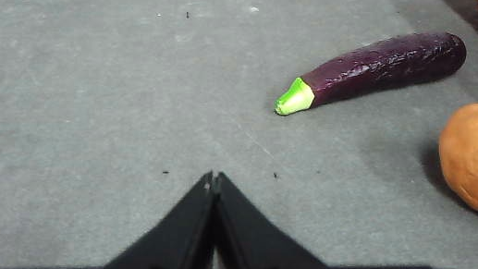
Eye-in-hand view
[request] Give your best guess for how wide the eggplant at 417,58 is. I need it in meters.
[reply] Just about 0.037 meters.
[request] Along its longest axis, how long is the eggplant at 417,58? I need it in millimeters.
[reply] Roughly 151 millimeters at its longest.
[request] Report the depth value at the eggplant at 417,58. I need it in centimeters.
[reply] About 33.3 centimeters from the camera.
